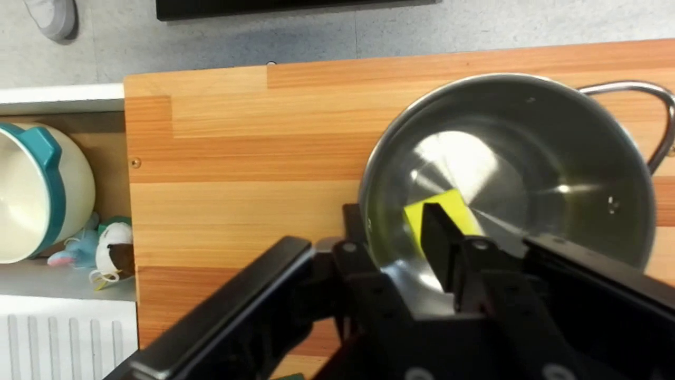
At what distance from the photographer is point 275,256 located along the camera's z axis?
112 millimetres

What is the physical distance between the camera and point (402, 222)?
22.8 cm

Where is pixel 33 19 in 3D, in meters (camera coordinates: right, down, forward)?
(-0.708, -0.401, 0.902)

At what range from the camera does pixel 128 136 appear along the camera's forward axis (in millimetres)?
293

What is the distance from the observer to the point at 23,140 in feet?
1.026

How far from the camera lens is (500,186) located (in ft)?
0.733

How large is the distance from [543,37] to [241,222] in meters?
0.772

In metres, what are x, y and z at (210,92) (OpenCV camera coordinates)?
(-0.093, -0.072, 0.282)

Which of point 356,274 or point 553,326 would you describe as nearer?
point 553,326

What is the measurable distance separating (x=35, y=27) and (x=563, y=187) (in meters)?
1.209

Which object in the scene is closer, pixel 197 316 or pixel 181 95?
pixel 197 316

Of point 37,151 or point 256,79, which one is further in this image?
point 37,151

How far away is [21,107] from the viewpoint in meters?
0.337

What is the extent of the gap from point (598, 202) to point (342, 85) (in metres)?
0.167

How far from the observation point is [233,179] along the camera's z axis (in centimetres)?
28.6

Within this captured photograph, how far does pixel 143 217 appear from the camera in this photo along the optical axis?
295 millimetres

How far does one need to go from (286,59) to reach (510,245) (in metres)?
0.752
